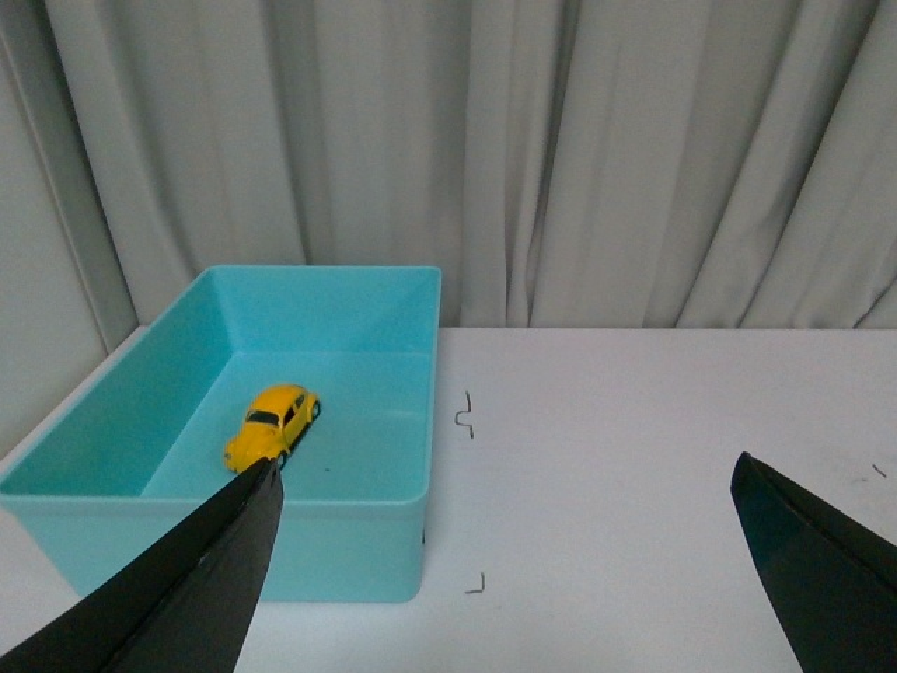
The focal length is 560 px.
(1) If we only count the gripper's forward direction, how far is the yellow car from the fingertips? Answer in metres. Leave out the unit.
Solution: 0.284
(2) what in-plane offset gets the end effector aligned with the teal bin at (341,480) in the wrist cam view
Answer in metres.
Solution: 0.094 left; 0.249 down
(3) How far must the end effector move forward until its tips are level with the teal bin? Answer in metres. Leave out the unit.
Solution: 0.257
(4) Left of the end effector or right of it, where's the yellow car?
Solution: left
